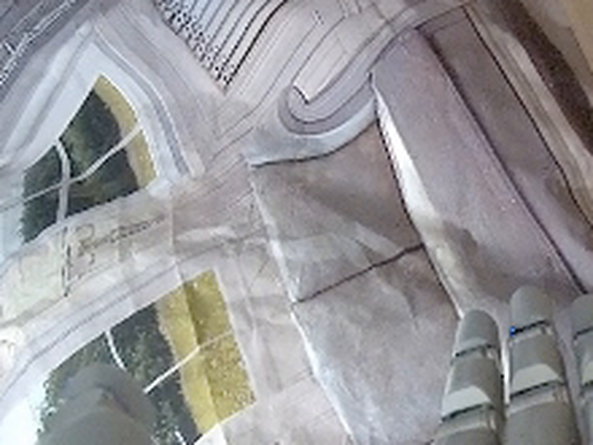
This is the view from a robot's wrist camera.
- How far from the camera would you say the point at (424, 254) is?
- 0.618 m
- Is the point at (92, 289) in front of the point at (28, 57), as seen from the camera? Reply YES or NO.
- YES
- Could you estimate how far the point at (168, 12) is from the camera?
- 0.858 m
